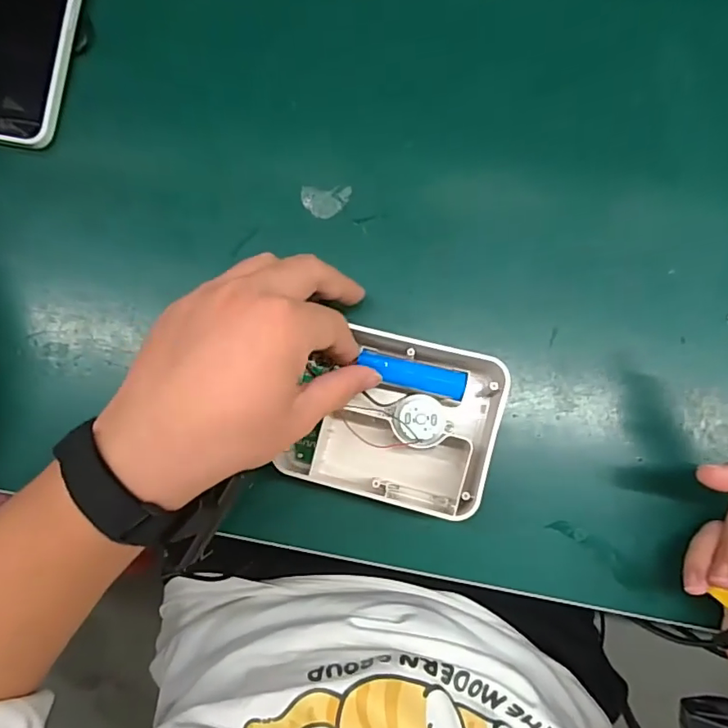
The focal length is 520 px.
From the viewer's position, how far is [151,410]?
0.783 feet

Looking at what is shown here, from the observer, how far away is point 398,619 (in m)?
0.378

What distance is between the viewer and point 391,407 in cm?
32.9

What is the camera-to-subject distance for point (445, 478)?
1.080 ft

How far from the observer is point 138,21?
0.406m

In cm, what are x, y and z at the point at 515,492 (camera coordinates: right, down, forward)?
(9.7, 8.5, 34.0)

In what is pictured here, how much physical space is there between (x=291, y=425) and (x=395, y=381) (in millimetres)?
84

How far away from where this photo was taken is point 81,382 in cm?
36.7

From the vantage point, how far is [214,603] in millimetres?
443

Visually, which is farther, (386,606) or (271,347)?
(386,606)

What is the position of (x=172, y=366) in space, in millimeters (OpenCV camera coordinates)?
(-91, 2, 243)

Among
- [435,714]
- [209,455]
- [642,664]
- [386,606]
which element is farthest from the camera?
[642,664]

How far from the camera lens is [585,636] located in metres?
0.472

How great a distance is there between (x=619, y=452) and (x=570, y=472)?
0.034 meters

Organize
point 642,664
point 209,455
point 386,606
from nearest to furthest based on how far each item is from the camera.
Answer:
point 209,455 < point 386,606 < point 642,664

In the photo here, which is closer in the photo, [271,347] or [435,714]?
[271,347]

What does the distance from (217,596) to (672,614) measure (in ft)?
1.147

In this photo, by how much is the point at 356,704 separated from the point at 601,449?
8.85 inches

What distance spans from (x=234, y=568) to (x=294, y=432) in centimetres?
17.0

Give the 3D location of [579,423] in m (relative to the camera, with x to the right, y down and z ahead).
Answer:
(0.138, 0.041, 0.345)

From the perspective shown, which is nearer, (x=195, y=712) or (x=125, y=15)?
(x=195, y=712)

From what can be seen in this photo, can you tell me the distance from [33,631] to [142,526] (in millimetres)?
106

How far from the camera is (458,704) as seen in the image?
33.4cm
